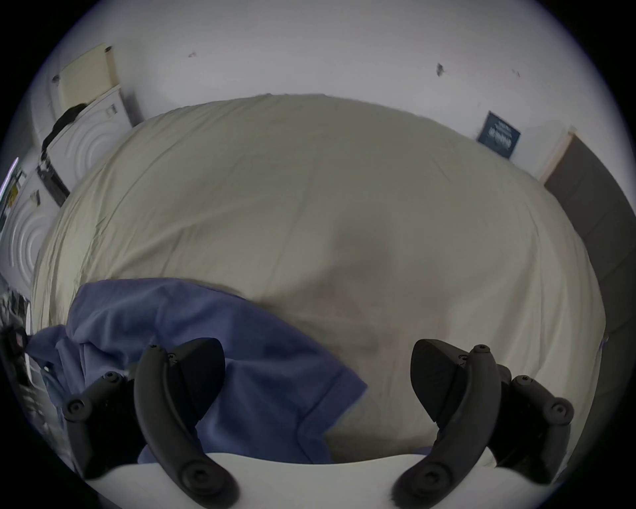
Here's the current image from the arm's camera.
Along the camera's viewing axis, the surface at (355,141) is 25.9 centimeters out.
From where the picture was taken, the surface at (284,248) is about 15.0 centimeters away.
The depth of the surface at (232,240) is 15.3 centimeters.
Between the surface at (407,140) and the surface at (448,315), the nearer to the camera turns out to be the surface at (448,315).
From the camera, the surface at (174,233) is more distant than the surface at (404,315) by 3.5 centimeters.
